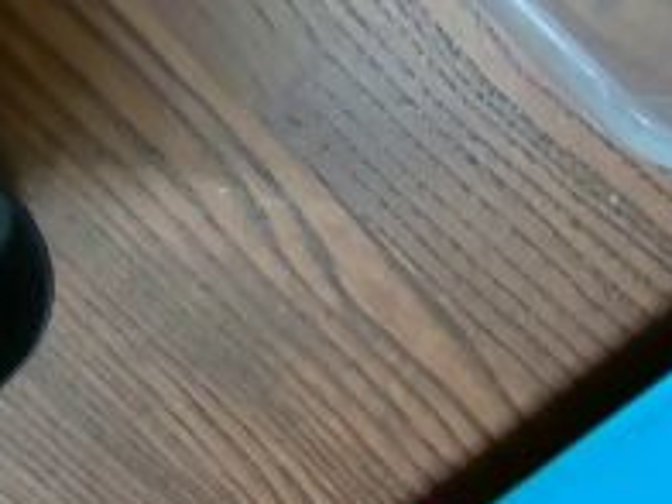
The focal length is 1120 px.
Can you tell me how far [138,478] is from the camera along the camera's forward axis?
0.264 m

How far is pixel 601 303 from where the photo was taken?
270 mm

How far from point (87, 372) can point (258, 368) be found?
4.0 cm

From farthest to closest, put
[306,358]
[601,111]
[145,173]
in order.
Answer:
[306,358] > [145,173] > [601,111]

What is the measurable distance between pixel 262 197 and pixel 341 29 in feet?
0.128

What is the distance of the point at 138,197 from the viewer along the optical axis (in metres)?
0.238

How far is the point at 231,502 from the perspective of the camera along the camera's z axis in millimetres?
272

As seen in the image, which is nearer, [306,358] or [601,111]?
[601,111]

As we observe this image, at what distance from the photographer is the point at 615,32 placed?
0.246 m

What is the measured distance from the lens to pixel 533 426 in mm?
279

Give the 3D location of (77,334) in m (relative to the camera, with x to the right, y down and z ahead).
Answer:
(-0.059, 0.019, 0.248)

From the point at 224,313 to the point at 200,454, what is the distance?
0.122ft

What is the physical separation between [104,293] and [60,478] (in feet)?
0.164

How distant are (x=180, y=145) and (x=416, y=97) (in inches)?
2.00

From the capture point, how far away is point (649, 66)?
25.0 cm

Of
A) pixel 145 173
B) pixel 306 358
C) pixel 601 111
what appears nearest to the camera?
pixel 601 111

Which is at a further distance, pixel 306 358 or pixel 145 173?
pixel 306 358

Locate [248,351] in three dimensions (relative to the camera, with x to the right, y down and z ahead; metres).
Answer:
(-0.021, 0.023, 0.257)

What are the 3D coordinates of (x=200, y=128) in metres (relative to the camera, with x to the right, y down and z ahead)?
(-0.029, -0.026, 0.236)

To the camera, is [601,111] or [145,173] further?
[145,173]

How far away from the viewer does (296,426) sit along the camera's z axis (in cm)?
26.7

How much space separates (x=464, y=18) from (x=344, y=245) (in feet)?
0.177

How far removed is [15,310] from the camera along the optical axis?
22.1 cm
